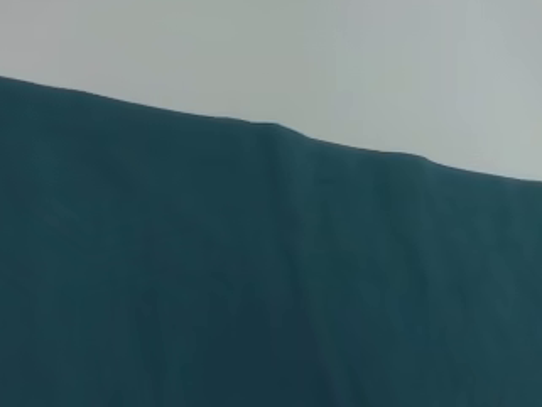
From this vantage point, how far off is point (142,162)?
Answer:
395 millimeters
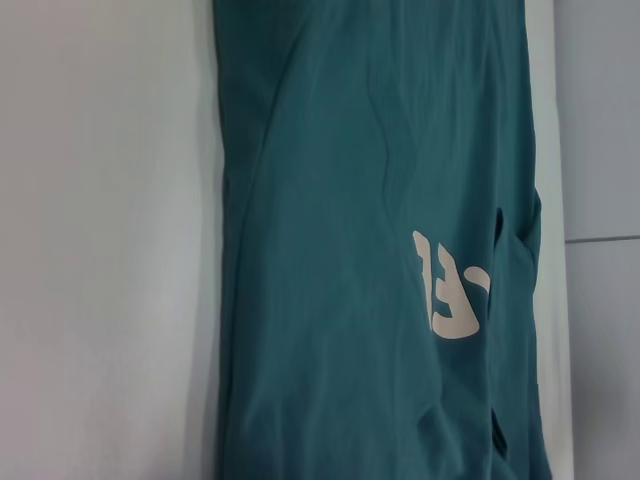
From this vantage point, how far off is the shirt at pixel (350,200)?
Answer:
230 millimeters
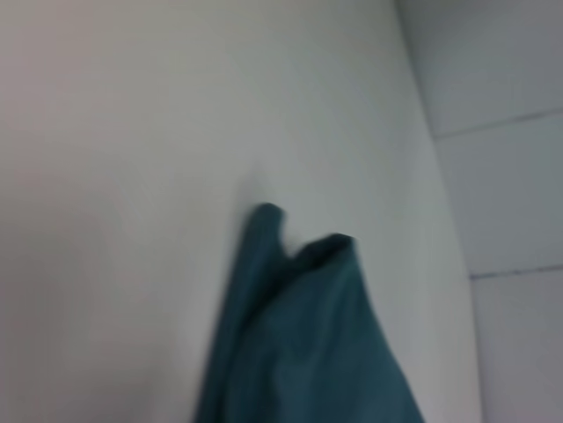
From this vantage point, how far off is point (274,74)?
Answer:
326 millimeters
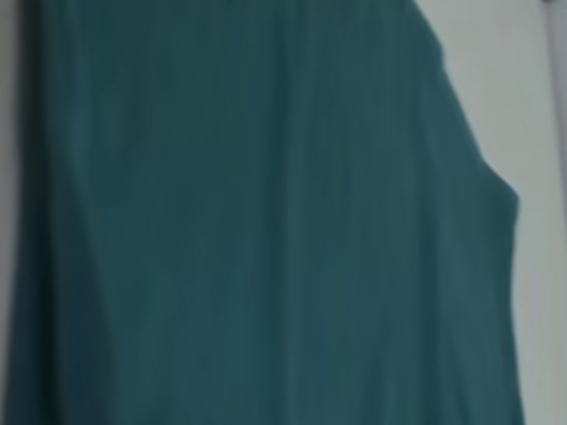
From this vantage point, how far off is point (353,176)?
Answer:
516 millimeters
